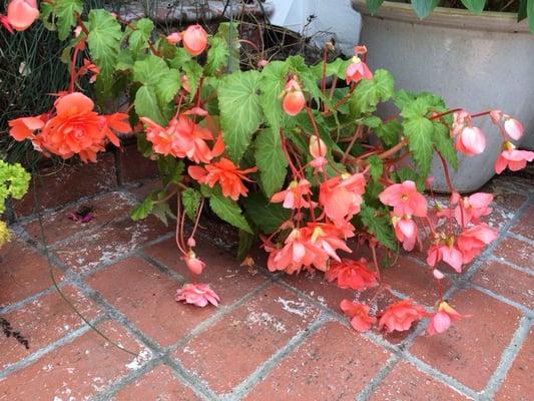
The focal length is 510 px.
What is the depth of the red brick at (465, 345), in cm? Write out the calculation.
Edge pixels: (488, 295), (444, 373)
True size ≈ 17.5 cm
Apparent size = √((488 − 444)² + (373 − 295)²) = 90 px
Distance from the camera = focal length × true size / apparent size = 510 × 17.5 / 90 = 99.2 cm
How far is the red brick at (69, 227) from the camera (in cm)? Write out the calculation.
Edge pixels: (28, 234), (135, 200)
True size ≈ 29.8 cm
Apparent size = √((135 − 28)² + (234 − 200)²) = 112 px
Distance from the camera = focal length × true size / apparent size = 510 × 29.8 / 112 = 135.7 cm
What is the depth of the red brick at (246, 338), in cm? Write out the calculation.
Edge pixels: (197, 376), (294, 294)
True size ≈ 24.2 cm
Apparent size = √((294 − 197)² + (376 − 294)²) = 127 px
Distance from the camera = focal length × true size / apparent size = 510 × 24.2 / 127 = 97.2 cm
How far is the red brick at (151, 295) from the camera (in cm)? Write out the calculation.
Edge pixels: (104, 268), (185, 333)
True size ≈ 21.5 cm
Apparent size = √((185 − 104)² + (333 − 268)²) = 104 px
Distance from the camera = focal length × true size / apparent size = 510 × 21.5 / 104 = 105.4 cm
